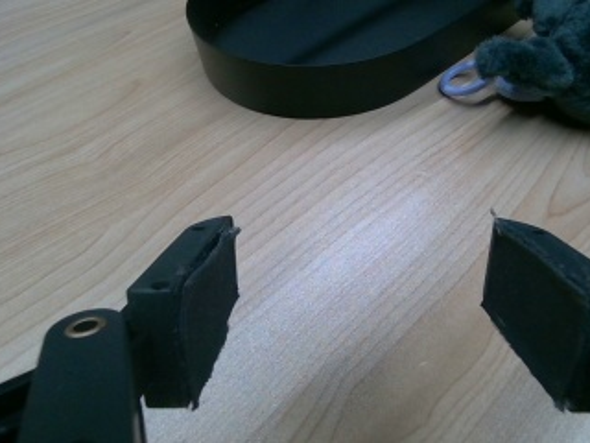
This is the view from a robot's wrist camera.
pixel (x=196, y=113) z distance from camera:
21.9 cm.
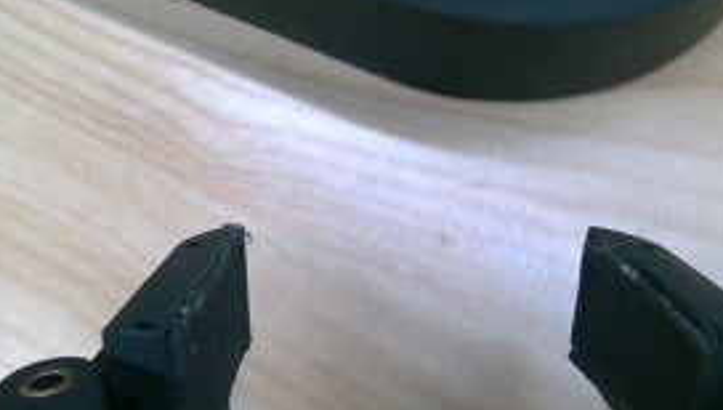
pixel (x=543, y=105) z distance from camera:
14.7 cm.
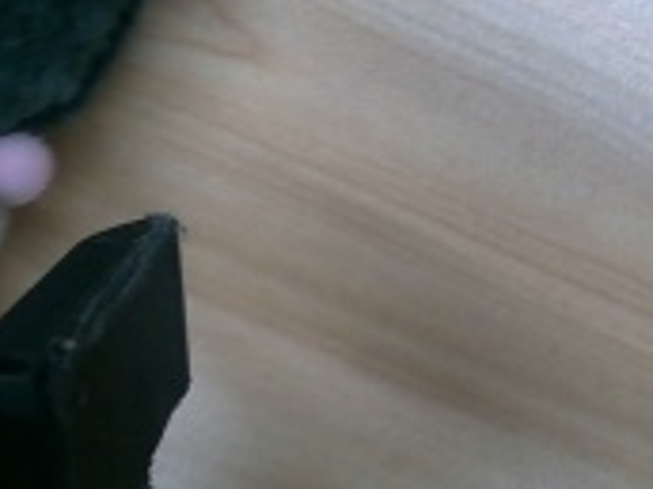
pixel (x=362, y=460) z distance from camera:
14.1 cm.
